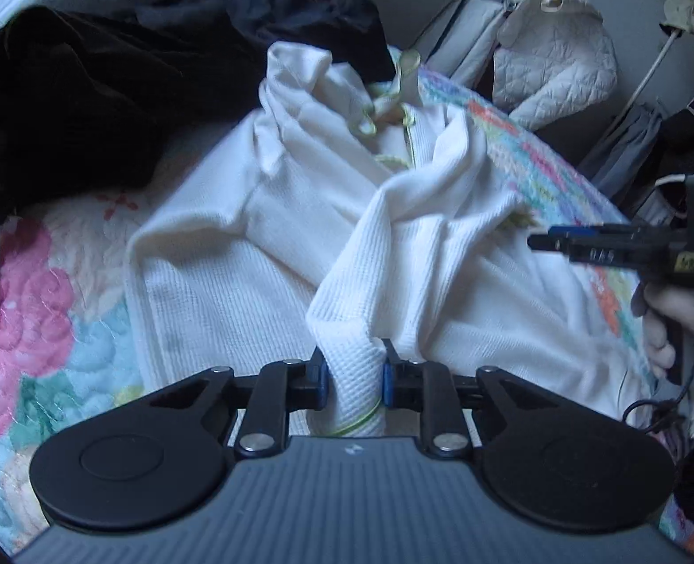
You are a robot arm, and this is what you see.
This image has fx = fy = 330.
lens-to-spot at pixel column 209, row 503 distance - 45 mm
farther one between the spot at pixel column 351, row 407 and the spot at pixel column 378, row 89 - the spot at pixel column 378, row 89
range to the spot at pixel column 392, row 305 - 175 mm
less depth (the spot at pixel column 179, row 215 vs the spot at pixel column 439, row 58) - the spot at pixel column 179, row 215
